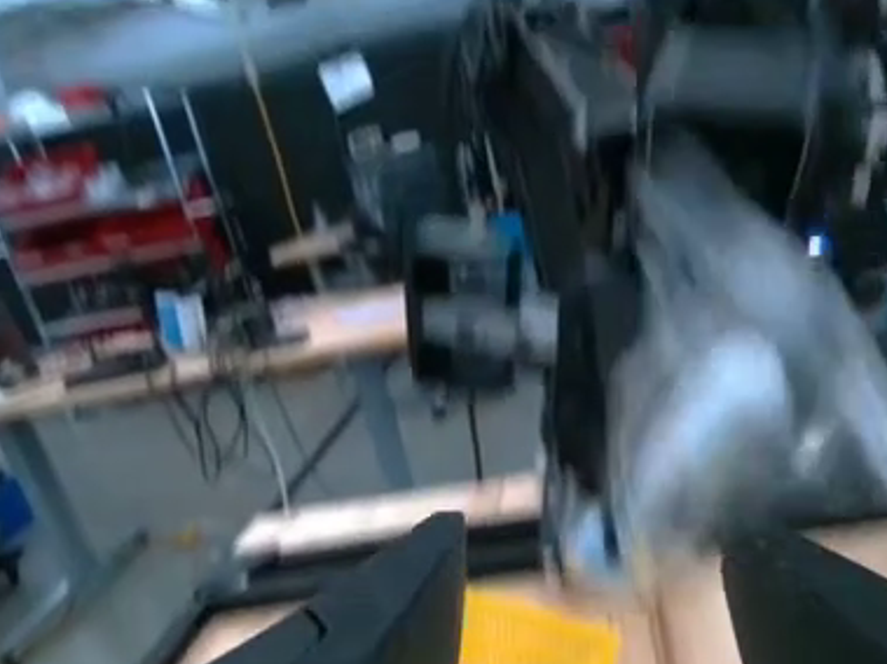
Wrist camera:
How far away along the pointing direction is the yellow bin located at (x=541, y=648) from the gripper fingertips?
31.3 centimeters.
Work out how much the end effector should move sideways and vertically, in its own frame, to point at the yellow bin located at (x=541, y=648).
0.4 centimeters left, 24.9 centimeters down.
